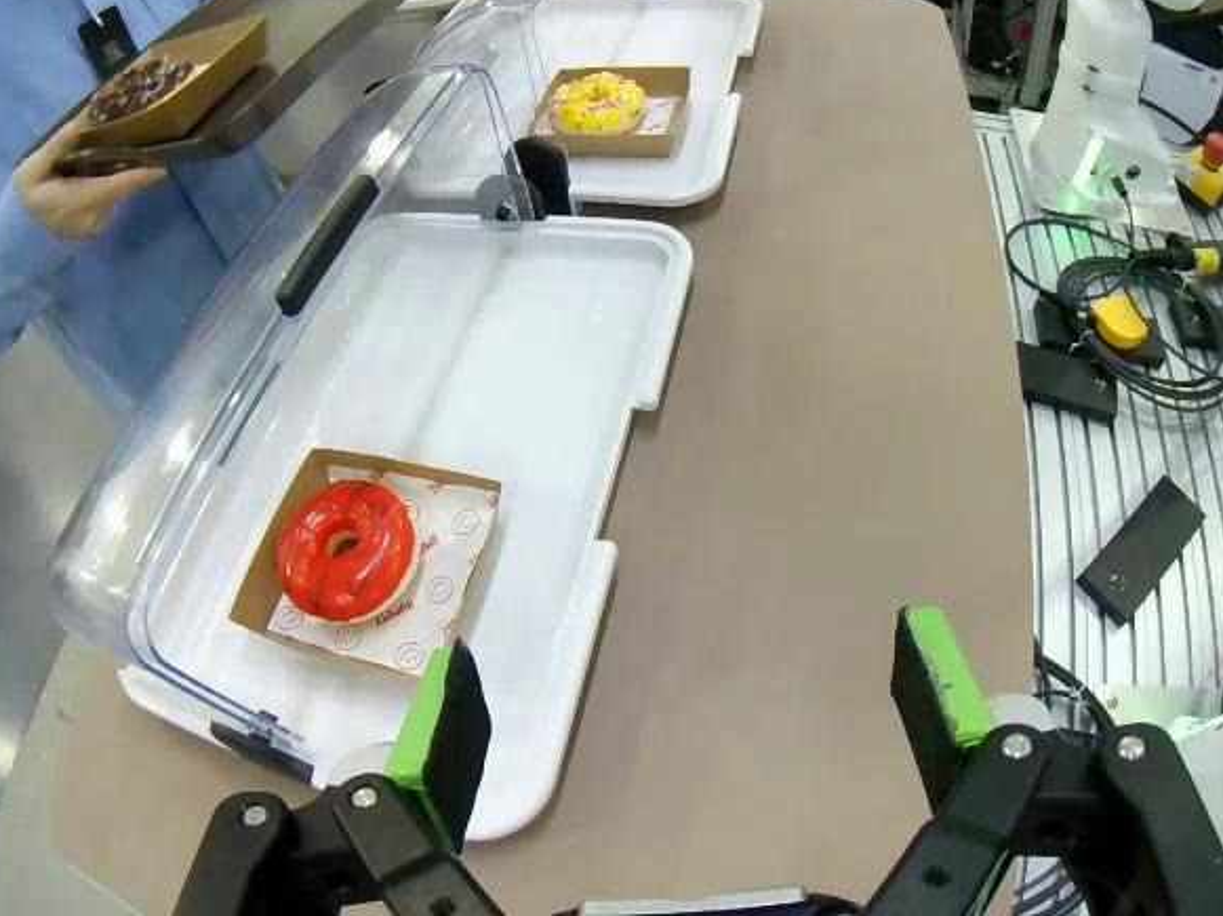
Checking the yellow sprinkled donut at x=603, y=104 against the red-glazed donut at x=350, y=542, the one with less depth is the red-glazed donut.
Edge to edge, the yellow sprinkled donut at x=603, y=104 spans 9 centimeters.
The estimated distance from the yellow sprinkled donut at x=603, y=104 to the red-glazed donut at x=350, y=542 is 48 centimeters.
